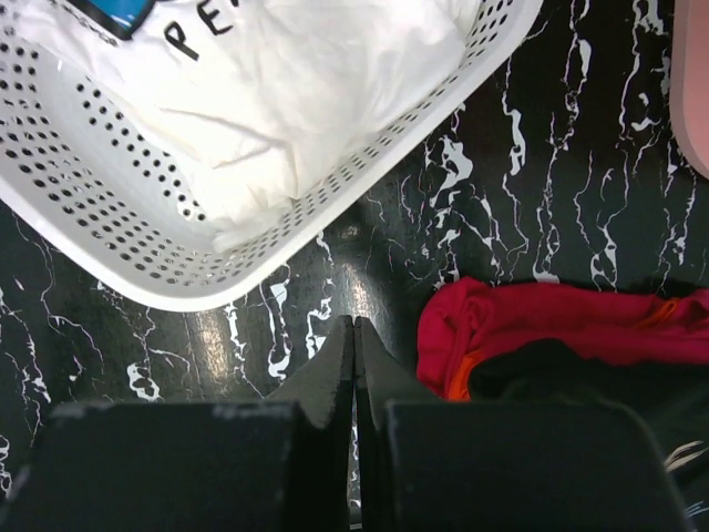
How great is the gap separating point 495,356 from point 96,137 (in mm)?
346

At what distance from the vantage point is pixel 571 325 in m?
0.383

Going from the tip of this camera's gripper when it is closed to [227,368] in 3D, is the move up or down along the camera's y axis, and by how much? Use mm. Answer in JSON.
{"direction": "down", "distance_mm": 72}

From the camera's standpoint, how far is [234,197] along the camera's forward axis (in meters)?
0.326

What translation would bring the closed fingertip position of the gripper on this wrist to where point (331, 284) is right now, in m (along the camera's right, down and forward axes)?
(-0.022, -0.007, 0.238)

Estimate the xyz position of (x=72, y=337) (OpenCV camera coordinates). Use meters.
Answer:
(-0.258, 0.060, 0.386)

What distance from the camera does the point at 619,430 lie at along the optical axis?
0.033 m

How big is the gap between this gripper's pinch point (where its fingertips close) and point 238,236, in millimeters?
203

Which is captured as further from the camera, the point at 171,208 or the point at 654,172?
the point at 654,172

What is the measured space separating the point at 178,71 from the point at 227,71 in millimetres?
35

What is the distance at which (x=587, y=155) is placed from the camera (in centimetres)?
36.9

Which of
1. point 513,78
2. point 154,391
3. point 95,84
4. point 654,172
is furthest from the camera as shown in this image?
point 154,391

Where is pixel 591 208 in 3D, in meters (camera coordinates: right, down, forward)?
(0.206, -0.055, 0.382)

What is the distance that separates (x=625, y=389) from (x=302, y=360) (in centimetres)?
28.9

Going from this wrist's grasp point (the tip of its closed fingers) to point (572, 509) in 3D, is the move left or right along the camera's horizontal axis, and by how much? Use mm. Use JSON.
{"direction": "right", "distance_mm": 16}

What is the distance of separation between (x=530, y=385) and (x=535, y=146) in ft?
0.648

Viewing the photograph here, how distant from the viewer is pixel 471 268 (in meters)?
0.391

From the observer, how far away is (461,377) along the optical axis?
0.390m

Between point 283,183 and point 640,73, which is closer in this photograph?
point 283,183

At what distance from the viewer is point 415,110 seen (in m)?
0.295

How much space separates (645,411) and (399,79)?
0.308 m

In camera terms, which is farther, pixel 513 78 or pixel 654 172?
pixel 654 172

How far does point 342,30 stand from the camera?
304mm

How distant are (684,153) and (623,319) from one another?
15.0 cm

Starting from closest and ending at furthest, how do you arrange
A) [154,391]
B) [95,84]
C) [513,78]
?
[95,84] < [513,78] < [154,391]

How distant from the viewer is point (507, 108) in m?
0.353

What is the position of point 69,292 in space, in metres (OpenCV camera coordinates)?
(-0.253, 0.019, 0.374)
